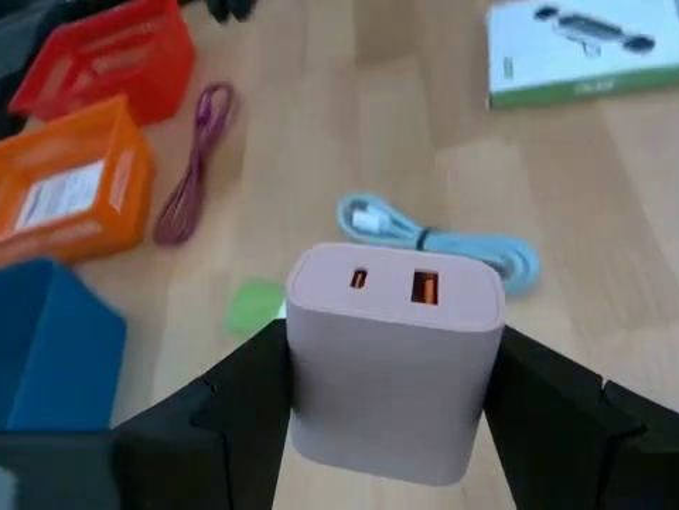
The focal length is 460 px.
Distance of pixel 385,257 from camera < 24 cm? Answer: yep
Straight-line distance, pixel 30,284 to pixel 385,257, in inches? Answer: approx. 10.7 in
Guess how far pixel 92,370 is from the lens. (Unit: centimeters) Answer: approx. 26.3 cm
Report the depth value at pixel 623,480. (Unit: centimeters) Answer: approx. 5.6 cm
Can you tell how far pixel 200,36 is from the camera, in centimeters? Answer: approx. 46.5 cm
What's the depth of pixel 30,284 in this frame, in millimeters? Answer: approx. 278 mm
